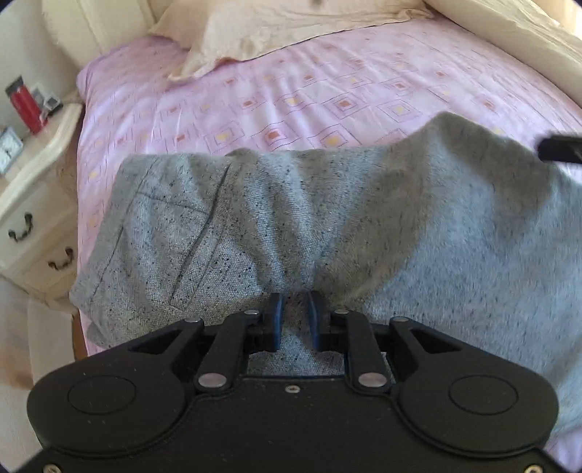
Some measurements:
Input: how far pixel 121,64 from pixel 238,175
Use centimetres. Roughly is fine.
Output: 66 centimetres
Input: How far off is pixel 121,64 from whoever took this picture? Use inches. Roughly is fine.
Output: 20 inches
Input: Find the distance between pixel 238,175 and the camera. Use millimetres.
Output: 178 millimetres
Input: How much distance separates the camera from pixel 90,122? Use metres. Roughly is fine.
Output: 0.36 metres
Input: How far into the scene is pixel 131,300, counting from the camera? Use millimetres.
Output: 149 millimetres
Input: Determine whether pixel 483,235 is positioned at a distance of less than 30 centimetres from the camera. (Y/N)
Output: Y
